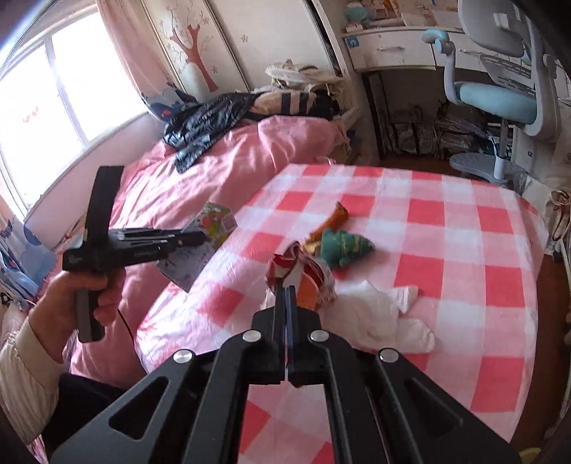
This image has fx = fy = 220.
Compared with the crumpled white tissue at (378, 314), is the spot at (306, 323) closer to the camera? Yep.
How distant is the spot at (132, 202) from the spot at (328, 61)? ~109.1 centimeters.
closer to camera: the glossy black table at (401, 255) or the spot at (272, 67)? Not in frame.
